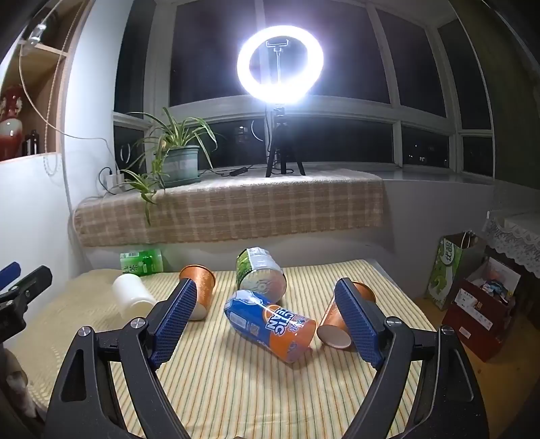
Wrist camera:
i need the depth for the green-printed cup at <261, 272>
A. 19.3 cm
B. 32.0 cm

B

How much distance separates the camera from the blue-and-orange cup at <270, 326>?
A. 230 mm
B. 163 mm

A

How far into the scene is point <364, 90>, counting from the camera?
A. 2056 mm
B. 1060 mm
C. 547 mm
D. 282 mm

B

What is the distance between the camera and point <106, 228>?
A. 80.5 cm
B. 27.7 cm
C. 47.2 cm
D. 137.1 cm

C

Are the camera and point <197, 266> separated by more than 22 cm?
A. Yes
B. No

A

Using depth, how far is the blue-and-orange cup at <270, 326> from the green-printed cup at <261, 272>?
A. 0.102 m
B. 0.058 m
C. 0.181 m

A

